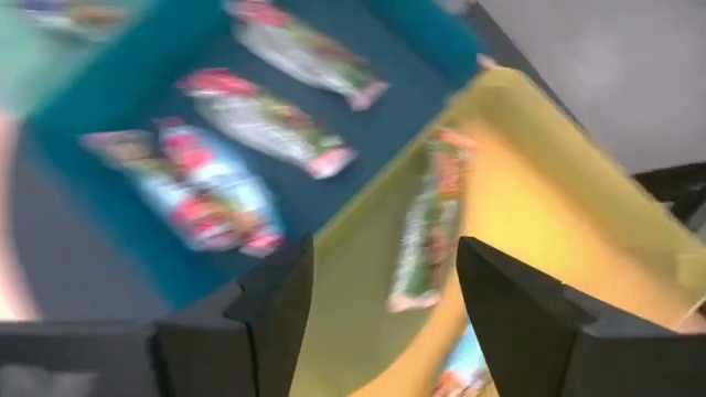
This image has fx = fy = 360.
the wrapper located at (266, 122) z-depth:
10.5 inches
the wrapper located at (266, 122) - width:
1.7 inches
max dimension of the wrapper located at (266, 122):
6.0 inches
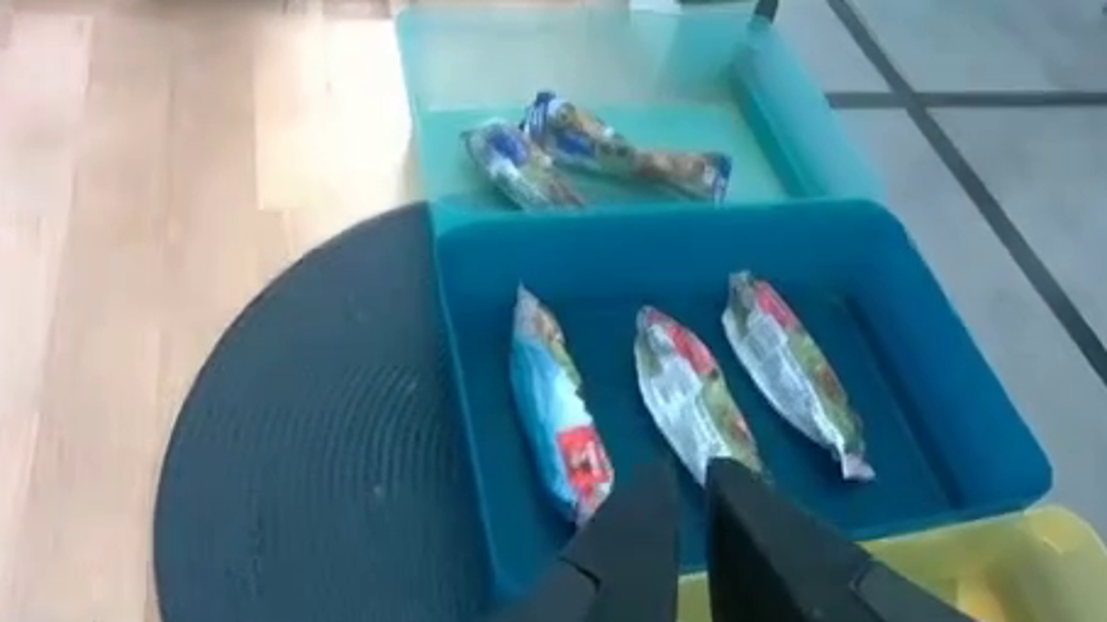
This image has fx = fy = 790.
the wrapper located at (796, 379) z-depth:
16.6 inches
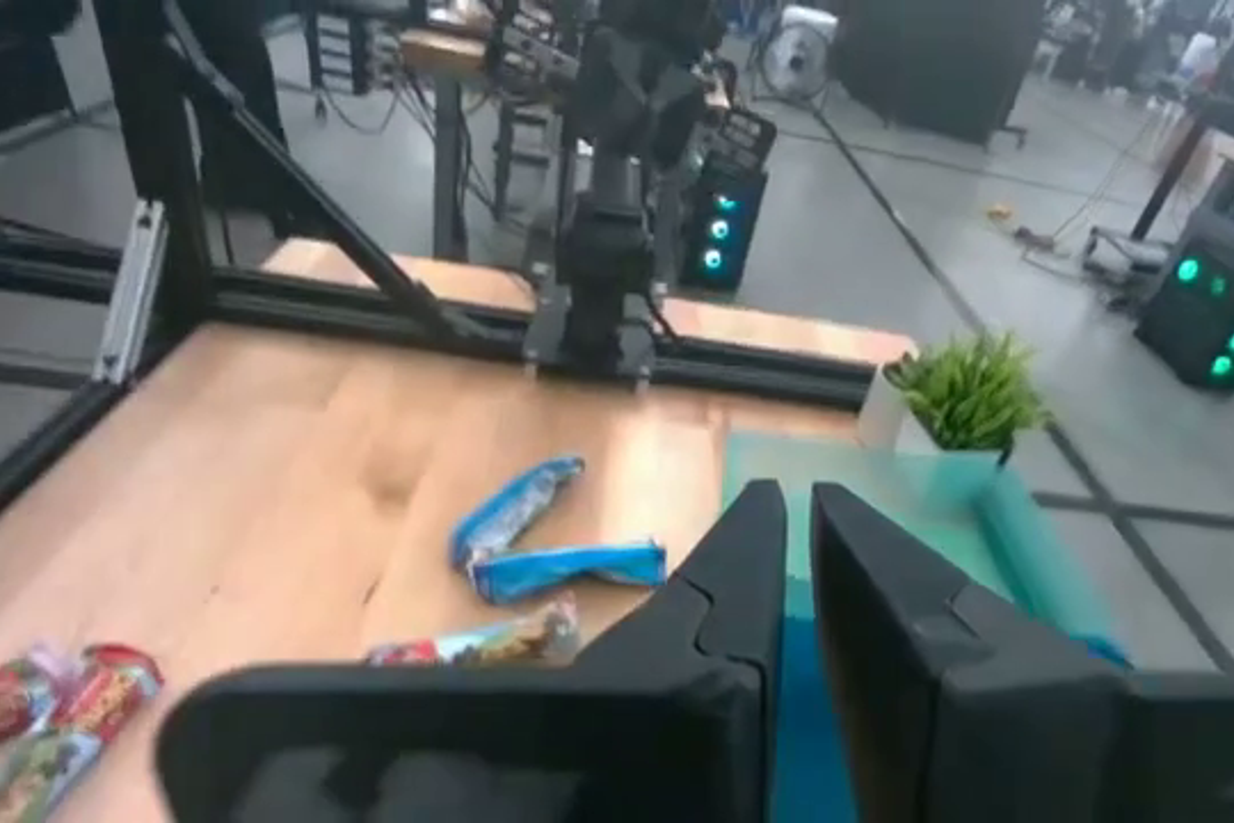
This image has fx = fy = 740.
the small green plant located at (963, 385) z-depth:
25.0 inches
